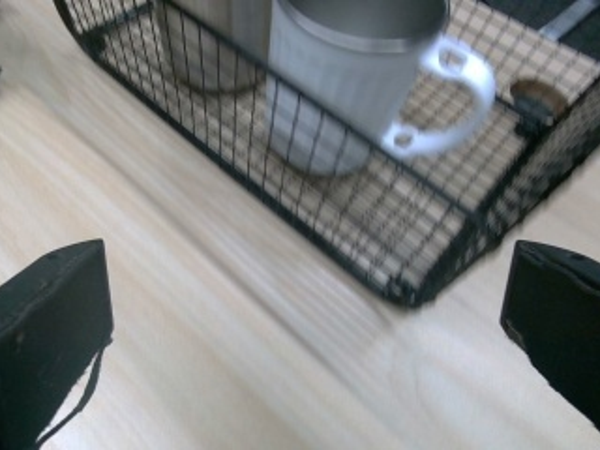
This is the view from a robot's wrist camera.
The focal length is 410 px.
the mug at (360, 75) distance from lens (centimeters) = 19.6
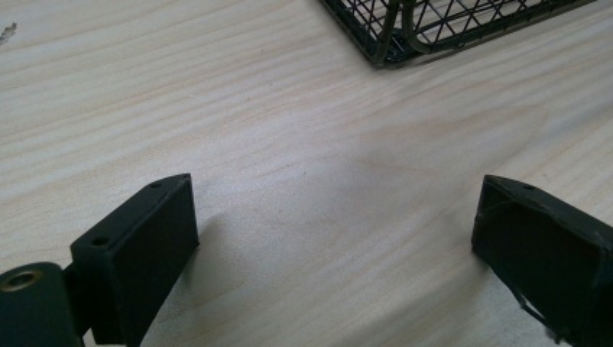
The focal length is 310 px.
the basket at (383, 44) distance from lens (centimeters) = 12.2
